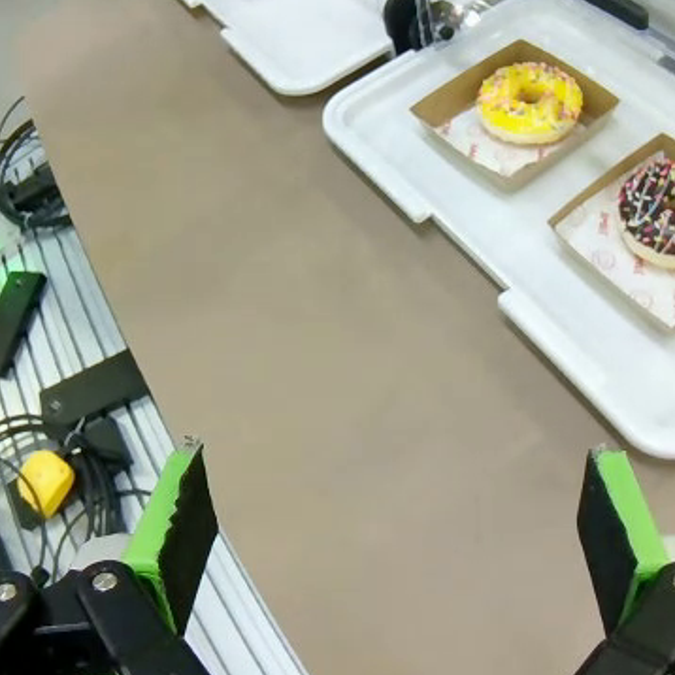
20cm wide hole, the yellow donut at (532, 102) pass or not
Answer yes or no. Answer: Yes.
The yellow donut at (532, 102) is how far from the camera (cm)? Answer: Around 59.8cm.
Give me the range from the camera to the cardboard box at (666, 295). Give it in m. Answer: Somewhere near 0.477m.
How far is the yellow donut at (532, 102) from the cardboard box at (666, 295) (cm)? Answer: It's about 22.2cm.
